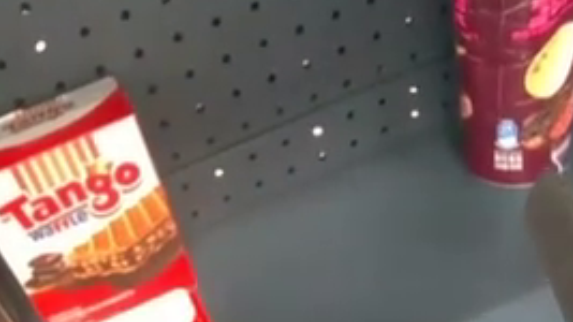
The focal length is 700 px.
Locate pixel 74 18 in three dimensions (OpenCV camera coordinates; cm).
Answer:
(-11.5, -7.7, 38.2)

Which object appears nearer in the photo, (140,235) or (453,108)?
(140,235)

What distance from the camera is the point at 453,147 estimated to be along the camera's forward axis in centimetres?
51.5

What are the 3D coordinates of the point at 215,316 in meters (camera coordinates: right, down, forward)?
(-0.043, 0.094, 0.423)

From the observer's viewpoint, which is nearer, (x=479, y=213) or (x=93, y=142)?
(x=93, y=142)

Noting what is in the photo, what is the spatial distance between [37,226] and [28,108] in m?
0.069

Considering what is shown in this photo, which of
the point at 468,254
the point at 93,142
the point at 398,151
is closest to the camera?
the point at 93,142

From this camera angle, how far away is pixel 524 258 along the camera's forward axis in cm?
42.7

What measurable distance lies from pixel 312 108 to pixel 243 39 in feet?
0.237

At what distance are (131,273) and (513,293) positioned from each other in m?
0.217

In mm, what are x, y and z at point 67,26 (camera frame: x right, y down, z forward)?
(-119, -73, 383)

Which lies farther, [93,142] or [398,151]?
[398,151]

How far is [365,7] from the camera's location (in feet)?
1.507

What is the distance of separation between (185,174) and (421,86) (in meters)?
0.173

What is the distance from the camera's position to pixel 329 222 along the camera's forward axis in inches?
18.67

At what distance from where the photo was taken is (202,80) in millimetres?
434

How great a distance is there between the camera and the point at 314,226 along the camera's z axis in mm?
473

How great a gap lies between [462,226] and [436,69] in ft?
0.378

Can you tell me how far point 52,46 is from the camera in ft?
1.258

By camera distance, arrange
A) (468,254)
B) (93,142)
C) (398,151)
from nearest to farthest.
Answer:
(93,142)
(468,254)
(398,151)

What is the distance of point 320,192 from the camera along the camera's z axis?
1.639ft

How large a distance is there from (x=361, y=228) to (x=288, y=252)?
0.161 ft

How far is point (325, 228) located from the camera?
0.469m
